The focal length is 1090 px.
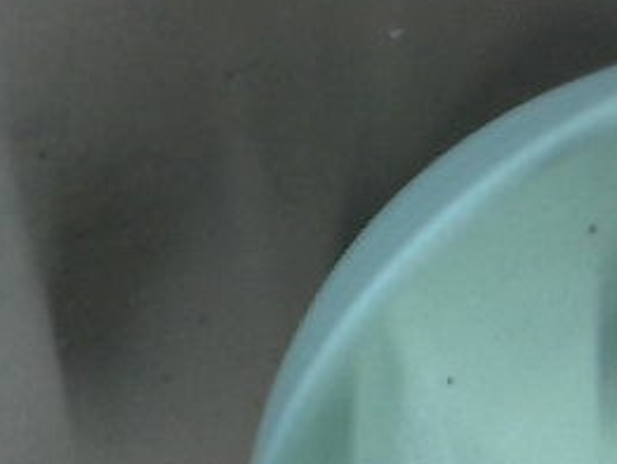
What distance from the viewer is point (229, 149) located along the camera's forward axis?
164 millimetres

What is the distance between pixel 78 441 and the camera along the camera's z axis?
0.583 feet

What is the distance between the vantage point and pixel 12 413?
0.571 ft

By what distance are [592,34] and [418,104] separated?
1.09 inches

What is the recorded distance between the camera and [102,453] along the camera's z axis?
0.588 feet

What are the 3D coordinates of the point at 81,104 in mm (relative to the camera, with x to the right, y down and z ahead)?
(-34, -19, 158)

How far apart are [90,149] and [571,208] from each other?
0.241 ft

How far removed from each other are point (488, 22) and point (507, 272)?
0.039 meters

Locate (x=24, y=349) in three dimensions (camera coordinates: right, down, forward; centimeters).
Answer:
(-4.5, 1.9, 17.1)

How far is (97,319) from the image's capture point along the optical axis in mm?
171

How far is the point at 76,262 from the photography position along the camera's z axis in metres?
0.167

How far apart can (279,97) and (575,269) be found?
5.4 cm

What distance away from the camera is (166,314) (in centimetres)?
17.2

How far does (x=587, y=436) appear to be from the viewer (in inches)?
7.35

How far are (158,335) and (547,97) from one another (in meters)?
0.070

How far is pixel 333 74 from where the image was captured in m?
0.163

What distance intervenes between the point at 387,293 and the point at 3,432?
2.61 inches

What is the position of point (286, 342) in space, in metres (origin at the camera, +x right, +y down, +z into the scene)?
(-0.004, 0.018, 0.177)
